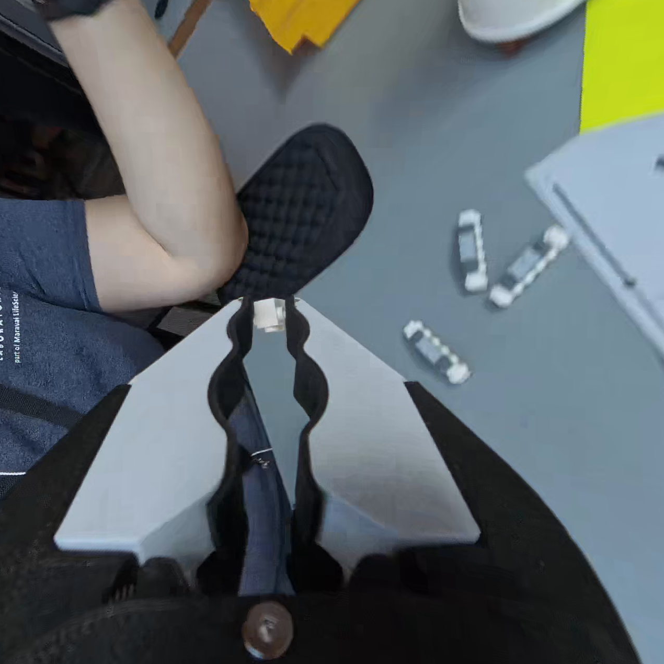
### camera to point column 168, row 524 distance pls
Approx. 6.2 cm

### What distance separates point column 331, row 134 from the camera?
Approx. 34.5 cm

### is point column 341, row 445 more distant from the lens than point column 617, row 529
No

### How far does point column 617, row 529 sit from point column 168, row 524?
Approx. 23.5 cm

